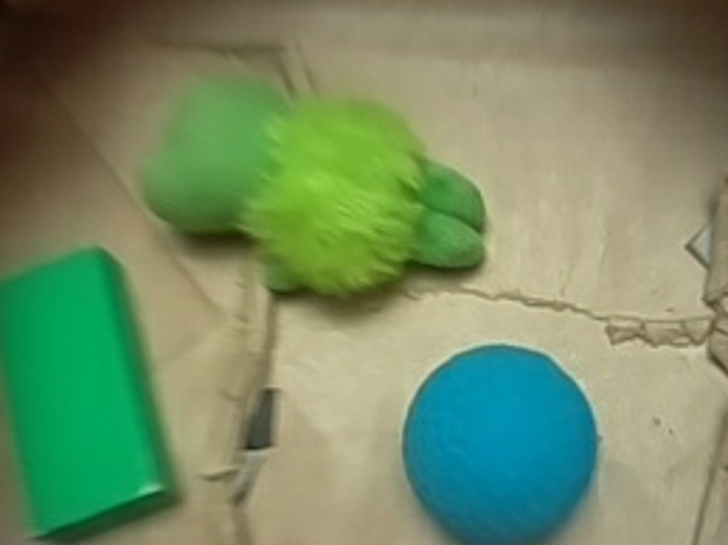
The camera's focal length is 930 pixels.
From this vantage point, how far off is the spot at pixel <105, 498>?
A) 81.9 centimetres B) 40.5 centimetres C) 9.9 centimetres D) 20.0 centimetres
D
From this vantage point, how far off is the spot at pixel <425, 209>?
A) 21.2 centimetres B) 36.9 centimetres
A
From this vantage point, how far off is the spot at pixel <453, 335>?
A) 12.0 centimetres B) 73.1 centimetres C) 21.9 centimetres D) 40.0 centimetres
C
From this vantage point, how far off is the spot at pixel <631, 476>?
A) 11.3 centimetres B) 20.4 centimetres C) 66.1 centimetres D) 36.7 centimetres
B
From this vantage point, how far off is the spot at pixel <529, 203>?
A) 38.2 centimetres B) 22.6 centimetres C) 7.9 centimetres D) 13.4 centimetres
B
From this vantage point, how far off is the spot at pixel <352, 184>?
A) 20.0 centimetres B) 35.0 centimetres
A
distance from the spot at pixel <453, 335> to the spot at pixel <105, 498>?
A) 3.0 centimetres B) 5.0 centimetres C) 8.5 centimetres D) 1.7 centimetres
C
